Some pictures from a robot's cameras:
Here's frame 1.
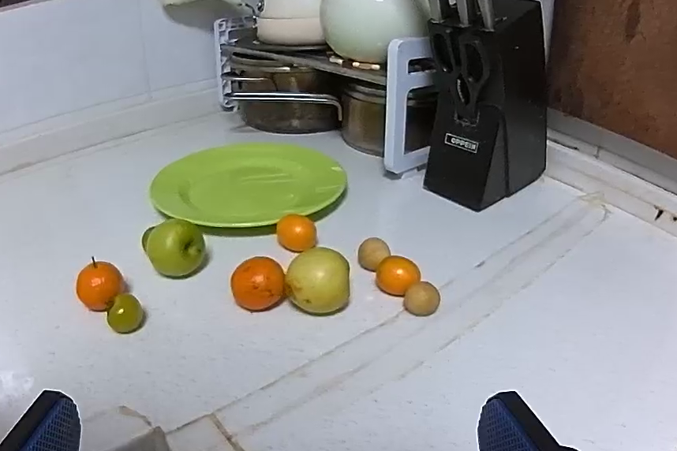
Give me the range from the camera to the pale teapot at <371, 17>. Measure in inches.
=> 20 in.
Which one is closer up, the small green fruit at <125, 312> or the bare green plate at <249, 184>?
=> The small green fruit.
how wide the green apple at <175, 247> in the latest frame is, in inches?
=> 2 in.
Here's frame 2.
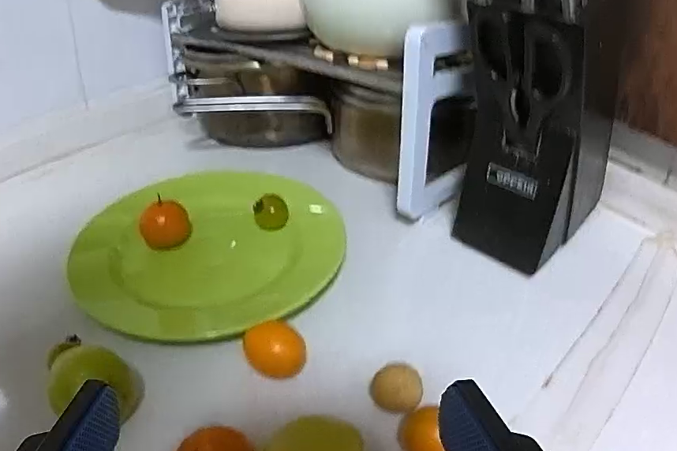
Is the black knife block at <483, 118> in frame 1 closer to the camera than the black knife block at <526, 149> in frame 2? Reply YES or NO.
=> NO.
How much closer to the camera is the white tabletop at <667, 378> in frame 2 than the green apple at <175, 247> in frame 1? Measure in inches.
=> 6 in.
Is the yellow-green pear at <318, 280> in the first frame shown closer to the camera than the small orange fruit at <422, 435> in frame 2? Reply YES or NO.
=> NO.
